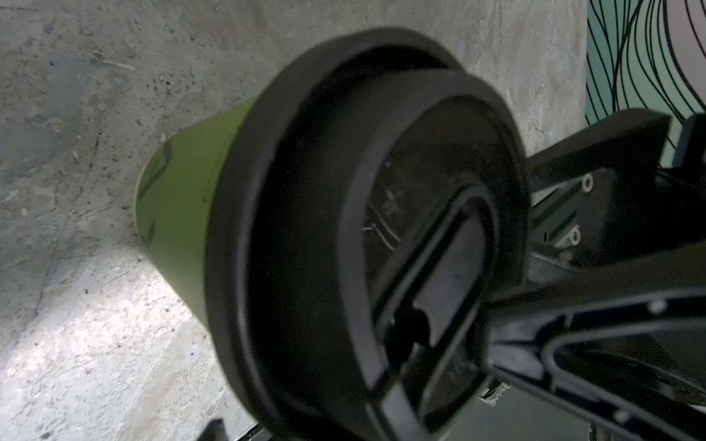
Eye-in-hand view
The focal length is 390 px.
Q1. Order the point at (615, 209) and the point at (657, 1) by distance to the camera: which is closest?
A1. point at (615, 209)

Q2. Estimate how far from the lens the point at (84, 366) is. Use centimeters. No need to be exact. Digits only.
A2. 14

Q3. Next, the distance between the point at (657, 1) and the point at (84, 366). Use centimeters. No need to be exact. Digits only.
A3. 64

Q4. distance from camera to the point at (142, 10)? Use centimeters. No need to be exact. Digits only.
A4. 14

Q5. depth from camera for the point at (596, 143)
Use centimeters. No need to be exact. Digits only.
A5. 14

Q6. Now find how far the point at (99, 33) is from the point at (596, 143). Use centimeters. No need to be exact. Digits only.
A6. 18

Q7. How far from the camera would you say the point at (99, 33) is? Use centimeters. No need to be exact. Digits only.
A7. 13

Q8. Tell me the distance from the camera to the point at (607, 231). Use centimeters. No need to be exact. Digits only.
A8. 15

